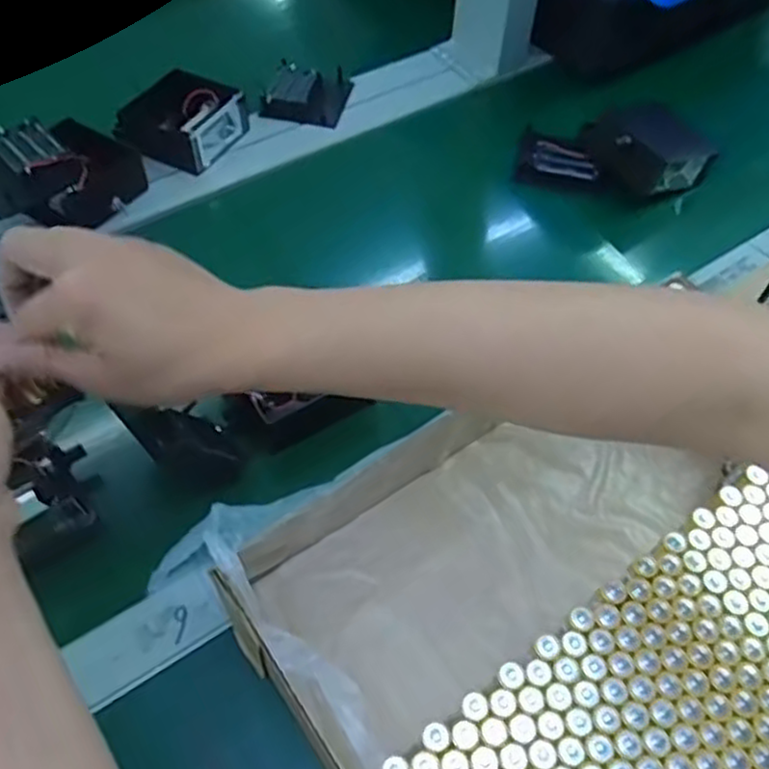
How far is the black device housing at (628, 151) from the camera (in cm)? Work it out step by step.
Edge pixels: (523, 132), (715, 159)
Physical size ≈ 17.3 cm
Size in pixels = √((715 − 523)² + (159 − 132)²) = 194 px
Focal length ≈ 720 px
Depth = focal length × physical size ÷ size in pixels = 720 × 17.3 ÷ 194 = 64.2 cm
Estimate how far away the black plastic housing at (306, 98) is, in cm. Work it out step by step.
Edge pixels: (265, 90), (347, 103)
Physical size ≈ 8.1 cm
Size in pixels = √((347 − 265)² + (103 − 90)²) = 83 px
Depth = focal length × physical size ÷ size in pixels = 720 × 8.1 ÷ 83 = 70.3 cm
